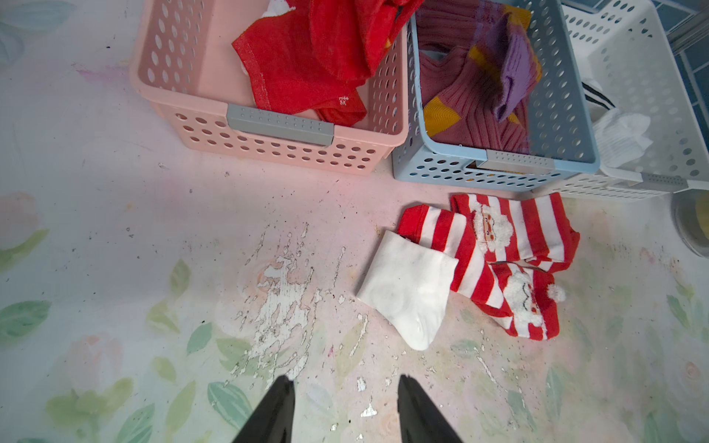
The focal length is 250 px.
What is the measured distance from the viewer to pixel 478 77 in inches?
11.41

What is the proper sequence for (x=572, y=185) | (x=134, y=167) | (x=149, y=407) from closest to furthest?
(x=149, y=407)
(x=134, y=167)
(x=572, y=185)

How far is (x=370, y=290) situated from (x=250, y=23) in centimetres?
32.3

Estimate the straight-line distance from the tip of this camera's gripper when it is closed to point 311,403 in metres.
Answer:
0.164

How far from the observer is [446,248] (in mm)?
279

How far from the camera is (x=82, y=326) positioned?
0.657ft

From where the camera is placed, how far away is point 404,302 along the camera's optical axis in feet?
0.791

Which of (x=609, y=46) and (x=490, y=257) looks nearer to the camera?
(x=490, y=257)

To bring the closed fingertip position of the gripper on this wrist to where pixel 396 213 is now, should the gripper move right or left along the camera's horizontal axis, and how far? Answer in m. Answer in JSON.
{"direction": "right", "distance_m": 0.058}

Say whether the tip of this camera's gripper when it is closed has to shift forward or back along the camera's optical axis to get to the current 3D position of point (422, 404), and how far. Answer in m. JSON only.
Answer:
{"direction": "back", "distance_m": 0.020}

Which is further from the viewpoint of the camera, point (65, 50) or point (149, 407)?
point (65, 50)

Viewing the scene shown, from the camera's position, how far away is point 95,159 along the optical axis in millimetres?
231

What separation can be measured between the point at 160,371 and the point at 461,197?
346 mm

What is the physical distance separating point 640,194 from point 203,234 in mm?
539

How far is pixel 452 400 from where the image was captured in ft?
0.848

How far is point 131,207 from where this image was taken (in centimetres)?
22.9

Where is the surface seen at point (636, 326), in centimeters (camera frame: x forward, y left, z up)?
(34.2, -40.1, -11.6)

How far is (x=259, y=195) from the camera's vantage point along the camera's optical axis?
0.258m

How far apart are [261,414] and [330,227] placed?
0.678 ft

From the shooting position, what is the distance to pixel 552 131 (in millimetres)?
305

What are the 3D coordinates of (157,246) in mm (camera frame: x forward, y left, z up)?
(227, 173, -9)

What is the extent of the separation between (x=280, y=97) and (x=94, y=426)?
30.3cm

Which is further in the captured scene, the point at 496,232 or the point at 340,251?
the point at 496,232

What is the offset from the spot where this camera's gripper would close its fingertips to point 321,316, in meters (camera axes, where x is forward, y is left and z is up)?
(0.151, 0.025, -0.025)

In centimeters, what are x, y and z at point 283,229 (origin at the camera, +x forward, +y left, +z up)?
(25.5, 6.6, 0.6)

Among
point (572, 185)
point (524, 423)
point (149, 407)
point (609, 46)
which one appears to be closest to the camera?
point (149, 407)

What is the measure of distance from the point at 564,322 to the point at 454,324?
6.33 inches
